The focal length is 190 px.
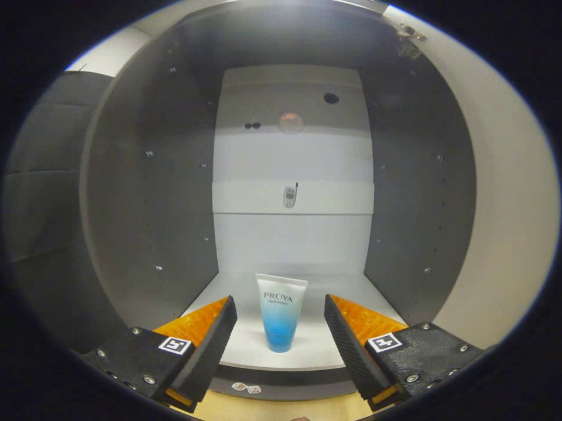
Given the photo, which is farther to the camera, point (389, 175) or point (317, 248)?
point (317, 248)

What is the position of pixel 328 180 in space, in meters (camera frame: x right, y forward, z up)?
(0.093, 0.367, 0.067)

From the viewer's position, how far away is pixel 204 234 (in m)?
0.344

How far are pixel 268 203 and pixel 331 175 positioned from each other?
5.46 inches

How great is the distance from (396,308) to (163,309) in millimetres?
346

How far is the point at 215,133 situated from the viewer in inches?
14.69

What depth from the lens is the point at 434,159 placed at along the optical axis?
0.546 ft

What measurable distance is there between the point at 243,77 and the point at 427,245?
0.542m

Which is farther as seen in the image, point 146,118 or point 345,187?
point 345,187

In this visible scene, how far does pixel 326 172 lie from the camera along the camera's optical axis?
366 mm

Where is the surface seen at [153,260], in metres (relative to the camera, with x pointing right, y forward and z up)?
(-0.157, 0.190, -0.068)

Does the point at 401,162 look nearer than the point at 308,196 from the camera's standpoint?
Yes

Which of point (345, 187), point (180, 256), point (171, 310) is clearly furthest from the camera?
point (345, 187)

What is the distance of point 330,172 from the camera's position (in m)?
0.366

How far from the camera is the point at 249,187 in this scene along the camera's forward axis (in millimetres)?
376

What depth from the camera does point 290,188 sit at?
1.220 feet

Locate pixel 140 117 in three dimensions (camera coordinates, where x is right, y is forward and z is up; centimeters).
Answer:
(-15.9, 14.7, 12.4)

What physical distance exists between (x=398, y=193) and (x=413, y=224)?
0.221ft

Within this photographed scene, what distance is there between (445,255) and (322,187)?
265 millimetres

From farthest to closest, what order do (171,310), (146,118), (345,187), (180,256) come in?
(345,187), (180,256), (171,310), (146,118)

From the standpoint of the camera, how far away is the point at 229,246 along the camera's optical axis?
392mm

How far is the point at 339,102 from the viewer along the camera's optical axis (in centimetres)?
35.8

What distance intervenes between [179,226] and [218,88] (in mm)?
368
